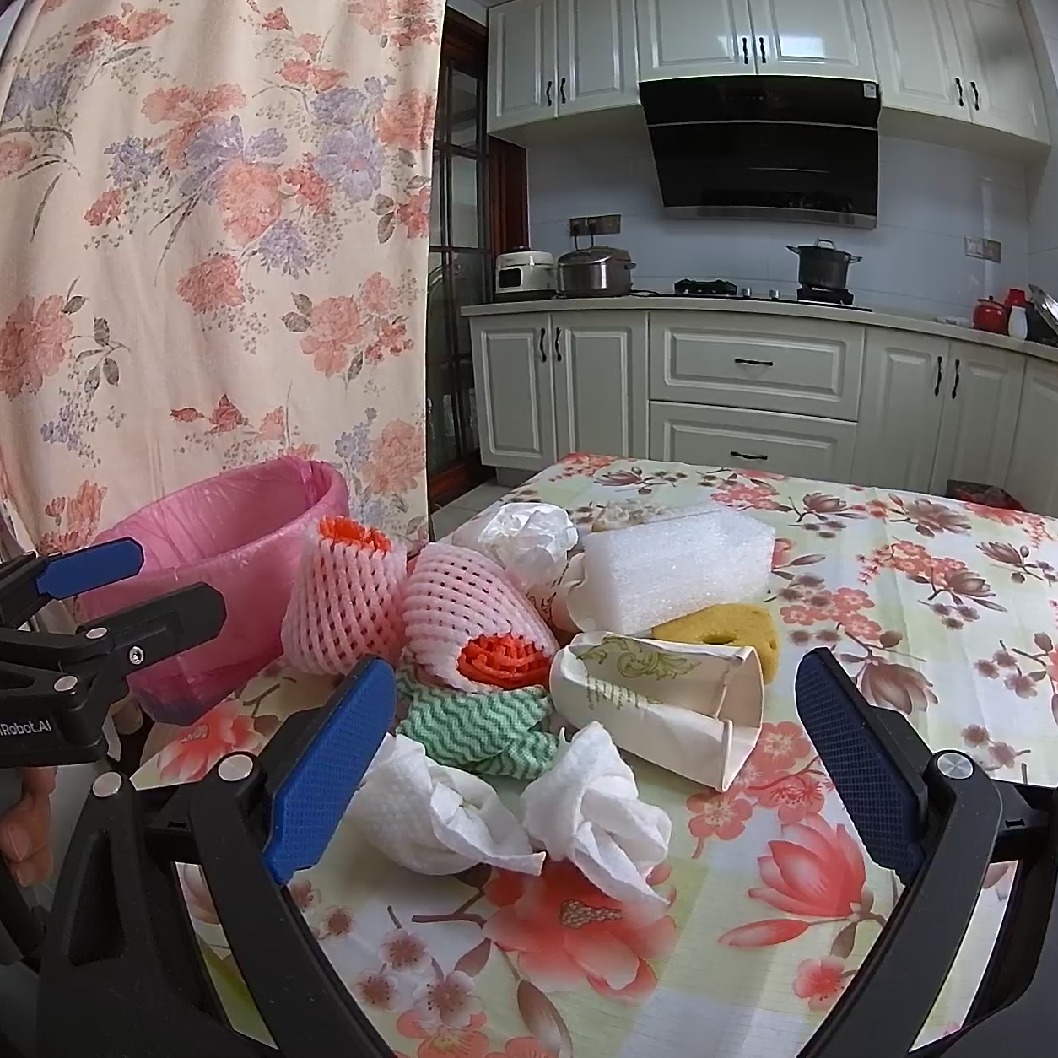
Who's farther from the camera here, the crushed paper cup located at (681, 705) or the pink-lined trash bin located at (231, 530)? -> pink-lined trash bin
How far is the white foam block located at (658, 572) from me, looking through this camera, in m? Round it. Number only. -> 0.26
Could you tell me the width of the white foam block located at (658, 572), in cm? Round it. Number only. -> 5
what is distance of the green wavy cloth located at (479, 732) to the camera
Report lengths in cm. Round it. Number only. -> 21
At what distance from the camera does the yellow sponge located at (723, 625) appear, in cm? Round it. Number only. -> 27
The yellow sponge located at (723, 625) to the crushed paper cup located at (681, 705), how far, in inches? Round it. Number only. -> 2
